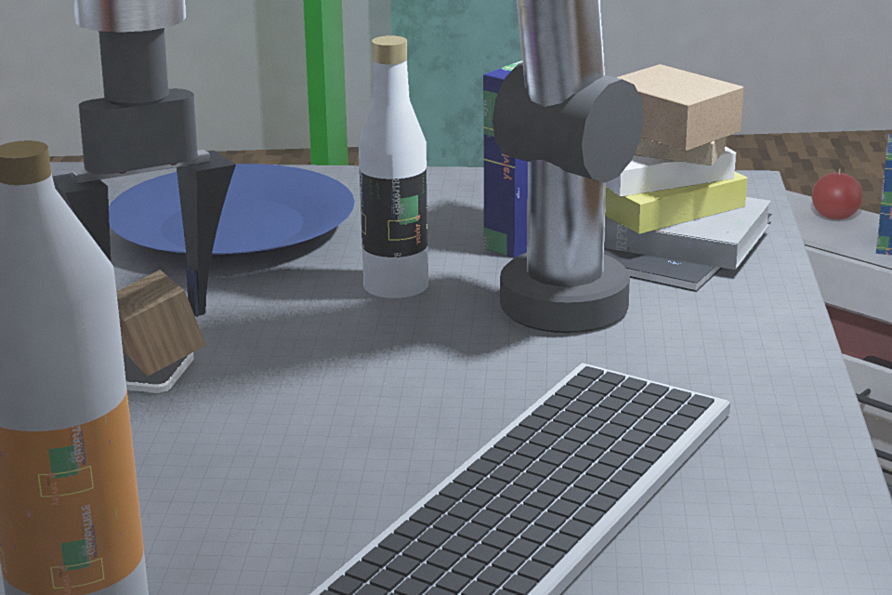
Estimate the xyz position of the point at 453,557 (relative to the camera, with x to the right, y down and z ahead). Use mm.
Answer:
(5, 169, 1054)

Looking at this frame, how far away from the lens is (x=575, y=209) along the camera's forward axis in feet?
4.490

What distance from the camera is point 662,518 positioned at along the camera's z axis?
44.28 inches

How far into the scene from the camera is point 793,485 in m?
1.162

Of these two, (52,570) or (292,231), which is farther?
(292,231)

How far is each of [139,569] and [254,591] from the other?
0.262ft

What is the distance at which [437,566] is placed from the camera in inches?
41.23

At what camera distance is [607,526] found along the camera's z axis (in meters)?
1.091

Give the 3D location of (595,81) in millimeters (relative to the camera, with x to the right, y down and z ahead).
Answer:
(122, -177, 1325)

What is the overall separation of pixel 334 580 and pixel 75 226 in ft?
0.939

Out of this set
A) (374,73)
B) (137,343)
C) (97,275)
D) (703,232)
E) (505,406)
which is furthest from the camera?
(703,232)

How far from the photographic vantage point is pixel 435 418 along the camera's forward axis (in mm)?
1259

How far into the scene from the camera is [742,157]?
4.346 metres

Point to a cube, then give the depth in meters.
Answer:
[157,323], 1.049 meters

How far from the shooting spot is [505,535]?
1077mm

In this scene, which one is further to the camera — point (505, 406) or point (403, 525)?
point (505, 406)

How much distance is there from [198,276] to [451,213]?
0.613 meters

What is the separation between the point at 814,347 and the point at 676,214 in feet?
0.710

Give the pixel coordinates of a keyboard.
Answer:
(539, 493)
